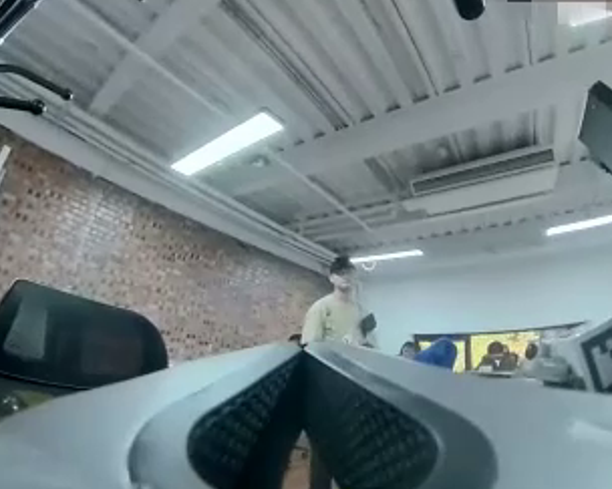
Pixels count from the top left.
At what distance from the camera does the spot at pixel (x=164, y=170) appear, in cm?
269.5

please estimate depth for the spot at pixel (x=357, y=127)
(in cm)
241.8

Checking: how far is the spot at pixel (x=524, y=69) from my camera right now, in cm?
166.0

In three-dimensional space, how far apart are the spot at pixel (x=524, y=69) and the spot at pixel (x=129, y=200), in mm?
3548

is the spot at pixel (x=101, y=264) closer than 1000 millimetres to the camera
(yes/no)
no

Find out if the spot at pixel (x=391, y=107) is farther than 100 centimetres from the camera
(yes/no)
yes

